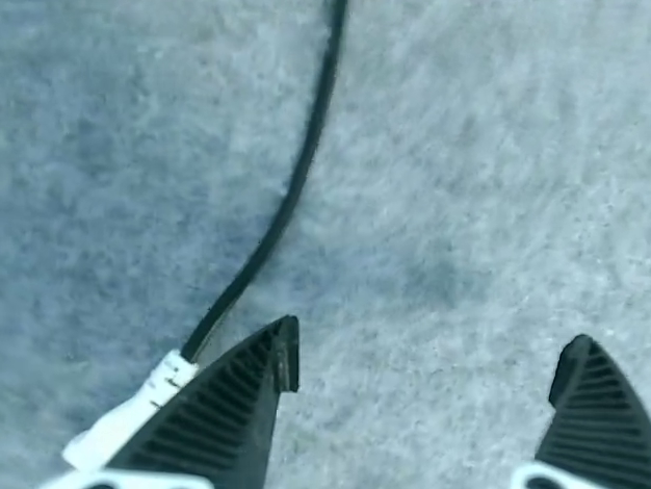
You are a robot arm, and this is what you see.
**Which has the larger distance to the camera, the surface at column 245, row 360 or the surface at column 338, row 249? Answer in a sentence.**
Of the surface at column 245, row 360 and the surface at column 338, row 249, the one sitting further away is the surface at column 338, row 249.

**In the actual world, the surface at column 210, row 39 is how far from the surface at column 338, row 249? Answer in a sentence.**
Between the surface at column 210, row 39 and the surface at column 338, row 249, the distance is 7.6 cm.

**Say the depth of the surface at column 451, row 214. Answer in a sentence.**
The z-distance from the camera to the surface at column 451, row 214 is 15.2 cm.

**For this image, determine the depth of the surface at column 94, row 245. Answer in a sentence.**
Relative to the camera, the surface at column 94, row 245 sits at a depth of 14.7 cm.

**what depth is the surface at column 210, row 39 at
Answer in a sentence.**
Relative to the camera, the surface at column 210, row 39 sits at a depth of 14.6 cm.

